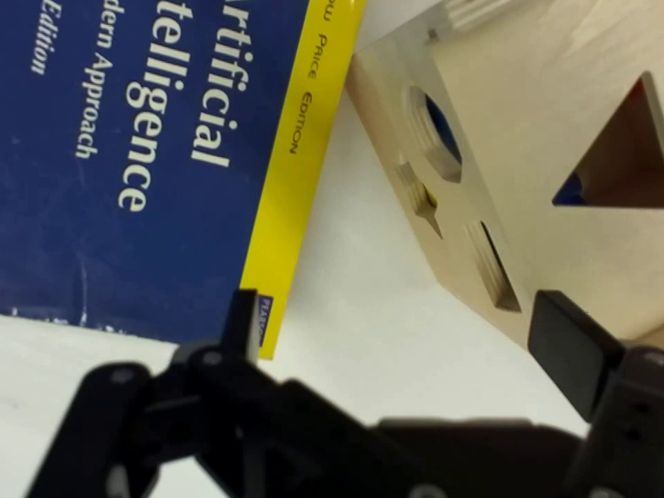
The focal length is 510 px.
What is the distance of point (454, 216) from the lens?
7.86 inches

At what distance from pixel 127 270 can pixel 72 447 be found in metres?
0.150

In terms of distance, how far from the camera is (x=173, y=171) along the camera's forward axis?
22.2 cm

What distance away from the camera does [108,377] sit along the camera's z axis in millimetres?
102

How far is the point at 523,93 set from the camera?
156 millimetres

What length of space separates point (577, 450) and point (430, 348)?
0.204 meters

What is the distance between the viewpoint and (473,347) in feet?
0.958

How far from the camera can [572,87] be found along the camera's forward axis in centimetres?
15.9

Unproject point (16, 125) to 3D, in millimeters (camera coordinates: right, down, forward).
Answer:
(-132, -52, 203)

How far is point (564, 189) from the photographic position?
0.558 feet

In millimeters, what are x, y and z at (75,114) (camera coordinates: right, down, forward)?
(-109, -57, 209)

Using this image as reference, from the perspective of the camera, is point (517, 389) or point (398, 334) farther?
point (517, 389)

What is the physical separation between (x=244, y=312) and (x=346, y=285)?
0.434 feet

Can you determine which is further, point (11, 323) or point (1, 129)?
point (11, 323)

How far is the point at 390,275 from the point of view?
270mm

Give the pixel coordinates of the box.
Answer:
[541,90]

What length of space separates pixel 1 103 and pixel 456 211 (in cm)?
18.8

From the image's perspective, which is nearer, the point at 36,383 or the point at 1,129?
the point at 1,129
